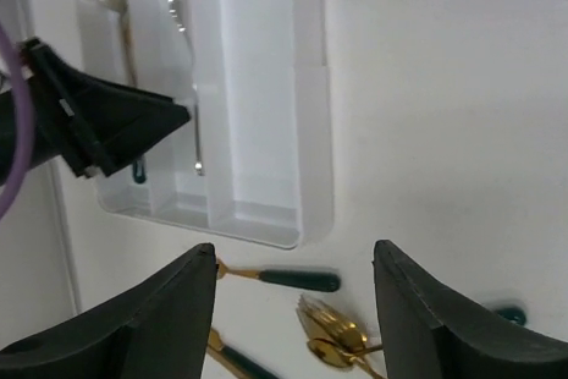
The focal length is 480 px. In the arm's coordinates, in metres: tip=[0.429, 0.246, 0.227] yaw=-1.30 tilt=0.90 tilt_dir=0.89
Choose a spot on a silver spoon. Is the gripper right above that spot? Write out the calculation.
Silver spoon: pixel (177, 1)
Spot straight below the gripper: (487, 173)
Gap right in the image ≈ -0.272 m
Gap up in the image ≈ 0.134 m
Image right, in the arm's axes = (cos(yaw), sin(yaw)) = (cos(-1.30), sin(-1.30)) = (0.267, -0.964)
Image up, in the arm's axes = (-sin(yaw), cos(yaw)) = (0.964, 0.267)
Move = gap right * image right + gap up * image up = -0.272 * (0.267, -0.964) + 0.134 * (0.964, 0.267) = (0.057, 0.298) m
Target = tip + move = (0.429, 0.246) + (0.057, 0.298) = (0.486, 0.544) m
Distance to move = sqrt(0.057^2 + 0.298^2) = 0.303 m
Lined up (within 0.02 m)? 0.303 >= 0.02, so no
